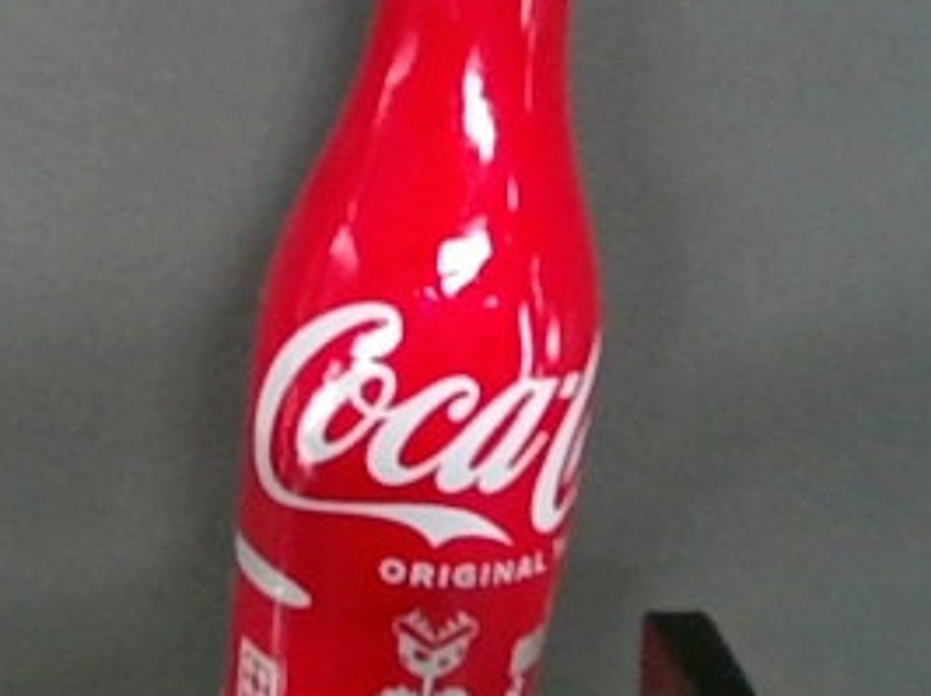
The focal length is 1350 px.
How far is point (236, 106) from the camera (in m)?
0.229
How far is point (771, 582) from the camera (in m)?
0.242
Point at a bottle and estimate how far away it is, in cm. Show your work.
Location: (425, 358)
Edges: (253, 385), (583, 432)
Size in the image = sqrt((583 - 253)^2 + (432 - 385)^2) = 333 px
Real size ≈ 4.8 cm
Depth = focal length * real size / size in the image = 1350 * 4.8 / 333 = 19.5 cm
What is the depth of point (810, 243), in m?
0.233
